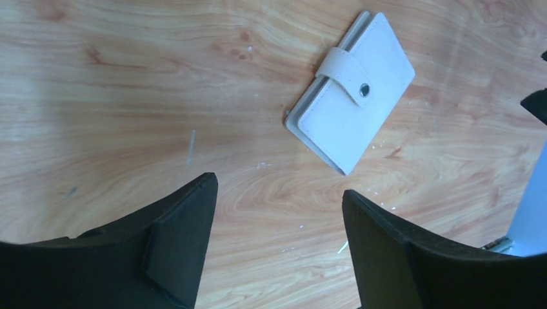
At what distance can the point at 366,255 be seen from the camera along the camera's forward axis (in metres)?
0.100

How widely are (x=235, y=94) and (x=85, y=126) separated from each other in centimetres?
8.1

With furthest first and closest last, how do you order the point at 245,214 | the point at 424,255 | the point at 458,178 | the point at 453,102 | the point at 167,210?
1. the point at 458,178
2. the point at 453,102
3. the point at 245,214
4. the point at 167,210
5. the point at 424,255

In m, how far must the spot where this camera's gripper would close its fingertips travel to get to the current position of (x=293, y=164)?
0.069

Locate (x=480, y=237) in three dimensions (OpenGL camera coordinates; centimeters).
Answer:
(38.7, -15.5, -52.8)

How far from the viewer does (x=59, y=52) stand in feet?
0.399

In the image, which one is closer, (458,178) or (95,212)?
(95,212)

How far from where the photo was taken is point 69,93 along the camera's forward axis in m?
0.128

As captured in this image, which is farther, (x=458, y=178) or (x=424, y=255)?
(x=458, y=178)

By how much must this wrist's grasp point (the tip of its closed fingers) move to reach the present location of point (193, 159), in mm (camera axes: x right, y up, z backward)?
(-52, 17, -21)

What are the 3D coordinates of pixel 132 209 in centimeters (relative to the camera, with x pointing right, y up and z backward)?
(-8.4, -3.0, -16.0)

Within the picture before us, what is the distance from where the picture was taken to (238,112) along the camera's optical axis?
0.581ft

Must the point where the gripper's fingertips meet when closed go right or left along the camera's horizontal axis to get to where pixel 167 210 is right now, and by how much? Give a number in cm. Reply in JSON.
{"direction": "left", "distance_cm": 4.1}

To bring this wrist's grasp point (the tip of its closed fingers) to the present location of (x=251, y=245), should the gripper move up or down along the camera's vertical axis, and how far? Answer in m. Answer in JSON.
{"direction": "down", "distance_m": 0.051}

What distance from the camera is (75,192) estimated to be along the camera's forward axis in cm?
14.2

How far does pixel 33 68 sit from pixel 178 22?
0.067 meters

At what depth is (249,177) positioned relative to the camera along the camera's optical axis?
19.7 centimetres

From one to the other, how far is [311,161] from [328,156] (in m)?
0.019

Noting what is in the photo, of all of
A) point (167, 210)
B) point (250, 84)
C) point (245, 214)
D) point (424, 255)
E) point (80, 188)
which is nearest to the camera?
point (424, 255)

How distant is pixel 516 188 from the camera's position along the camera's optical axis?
1.810ft

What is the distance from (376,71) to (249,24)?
10.2 cm

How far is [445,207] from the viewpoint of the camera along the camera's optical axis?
15.54 inches

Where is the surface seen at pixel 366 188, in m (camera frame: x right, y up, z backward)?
(0.088, -0.032, -0.277)

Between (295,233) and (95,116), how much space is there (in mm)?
172

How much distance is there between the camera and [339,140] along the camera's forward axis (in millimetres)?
209

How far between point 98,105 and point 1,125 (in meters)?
0.037

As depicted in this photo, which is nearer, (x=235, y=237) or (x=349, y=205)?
(x=349, y=205)
